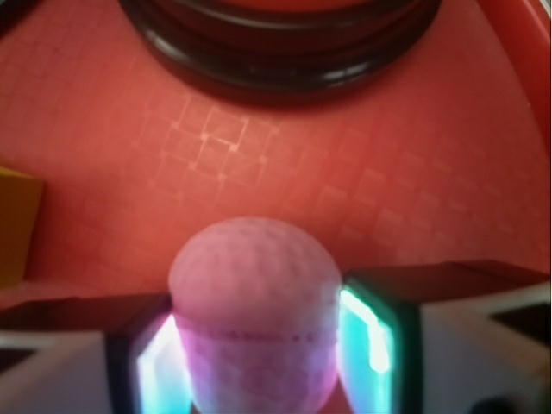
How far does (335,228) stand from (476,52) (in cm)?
6.9

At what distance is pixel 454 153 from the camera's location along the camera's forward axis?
79 millimetres

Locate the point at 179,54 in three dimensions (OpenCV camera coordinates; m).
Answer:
(-0.020, -0.037, 0.066)

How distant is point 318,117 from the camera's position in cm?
7.7

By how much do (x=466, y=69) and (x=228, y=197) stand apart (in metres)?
0.079

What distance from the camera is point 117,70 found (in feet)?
0.243

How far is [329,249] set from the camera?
7.8 cm

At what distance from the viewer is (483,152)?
79mm

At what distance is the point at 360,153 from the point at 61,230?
84 mm

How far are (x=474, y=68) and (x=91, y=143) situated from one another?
0.112m

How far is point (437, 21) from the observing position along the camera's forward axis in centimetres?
7.8

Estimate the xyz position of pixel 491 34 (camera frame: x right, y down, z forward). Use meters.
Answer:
(0.071, -0.055, 0.079)

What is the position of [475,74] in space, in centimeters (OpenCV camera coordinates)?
(6.4, -4.1, 7.8)

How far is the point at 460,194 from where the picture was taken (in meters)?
0.079

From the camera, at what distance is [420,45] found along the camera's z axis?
0.078m

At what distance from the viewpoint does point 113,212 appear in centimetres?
7.4

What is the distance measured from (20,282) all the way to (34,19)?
0.249ft
